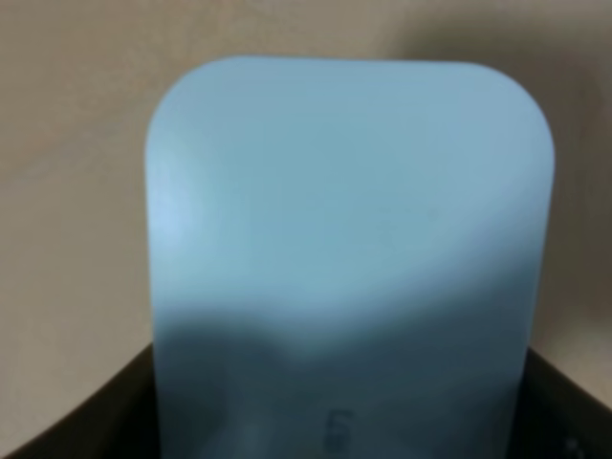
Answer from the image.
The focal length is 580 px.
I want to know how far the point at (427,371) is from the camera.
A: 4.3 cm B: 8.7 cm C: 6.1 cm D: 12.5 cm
B: 8.7 cm
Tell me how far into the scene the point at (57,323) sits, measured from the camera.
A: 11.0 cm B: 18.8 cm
B: 18.8 cm
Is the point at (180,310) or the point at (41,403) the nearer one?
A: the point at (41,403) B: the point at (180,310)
B: the point at (180,310)
